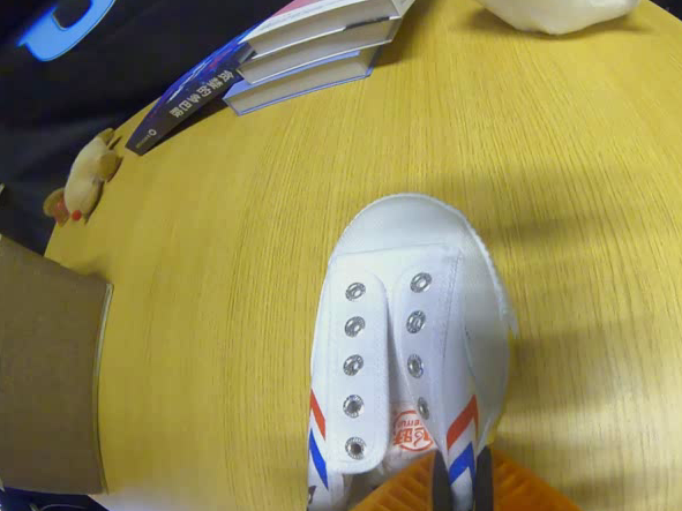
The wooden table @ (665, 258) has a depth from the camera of 140 mm.
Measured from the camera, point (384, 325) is 141 mm away.
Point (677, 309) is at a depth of 126 mm.
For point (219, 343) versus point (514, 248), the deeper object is point (219, 343).
